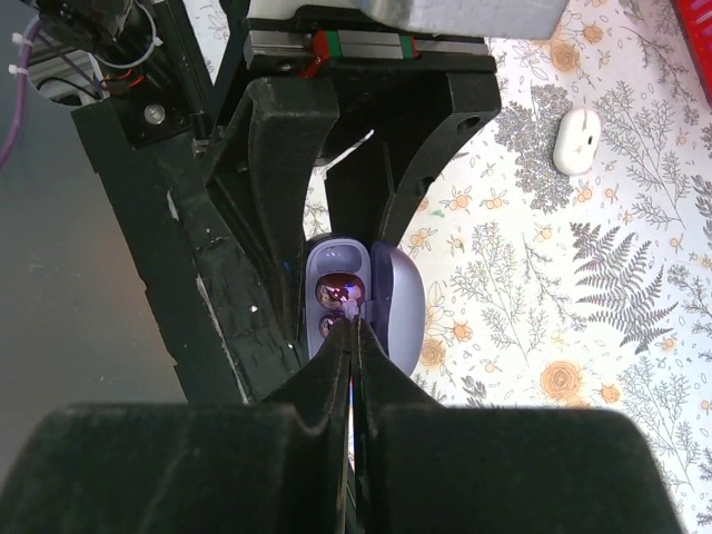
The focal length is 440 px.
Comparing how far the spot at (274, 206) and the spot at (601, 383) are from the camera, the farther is the spot at (601, 383).
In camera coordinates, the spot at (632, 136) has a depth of 45.2 cm.
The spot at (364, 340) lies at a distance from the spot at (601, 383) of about 43.5 cm.
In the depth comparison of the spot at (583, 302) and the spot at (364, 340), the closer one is the spot at (364, 340).
